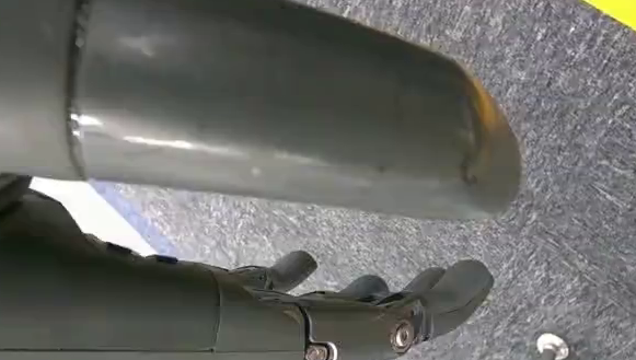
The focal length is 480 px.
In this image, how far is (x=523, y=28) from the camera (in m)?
0.64

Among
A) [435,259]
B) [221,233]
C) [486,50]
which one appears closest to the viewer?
[486,50]

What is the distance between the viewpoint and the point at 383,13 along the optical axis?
756 millimetres

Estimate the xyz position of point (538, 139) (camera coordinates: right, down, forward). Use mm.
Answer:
(325, -60, 676)

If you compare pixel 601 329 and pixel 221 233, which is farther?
pixel 221 233

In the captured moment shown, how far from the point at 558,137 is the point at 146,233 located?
1264 mm

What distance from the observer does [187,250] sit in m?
1.42

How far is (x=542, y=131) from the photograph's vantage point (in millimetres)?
670

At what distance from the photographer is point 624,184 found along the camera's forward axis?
62.4 centimetres

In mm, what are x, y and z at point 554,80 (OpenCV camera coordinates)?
(327, -138, 634)

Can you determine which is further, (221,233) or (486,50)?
(221,233)

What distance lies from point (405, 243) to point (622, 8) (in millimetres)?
528

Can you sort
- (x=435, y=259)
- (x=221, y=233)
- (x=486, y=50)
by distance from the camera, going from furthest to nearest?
1. (x=221, y=233)
2. (x=435, y=259)
3. (x=486, y=50)

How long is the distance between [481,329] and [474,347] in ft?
0.16

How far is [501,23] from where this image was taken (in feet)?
2.14

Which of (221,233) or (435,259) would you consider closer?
(435,259)

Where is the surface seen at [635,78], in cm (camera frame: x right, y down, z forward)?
(40.4, -13.0, 57.2)

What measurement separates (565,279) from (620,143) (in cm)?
24.3

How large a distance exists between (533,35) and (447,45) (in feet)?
0.42

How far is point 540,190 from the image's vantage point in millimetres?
703

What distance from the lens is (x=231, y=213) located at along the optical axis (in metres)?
1.22

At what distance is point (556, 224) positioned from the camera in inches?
27.81

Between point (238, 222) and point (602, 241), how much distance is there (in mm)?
829
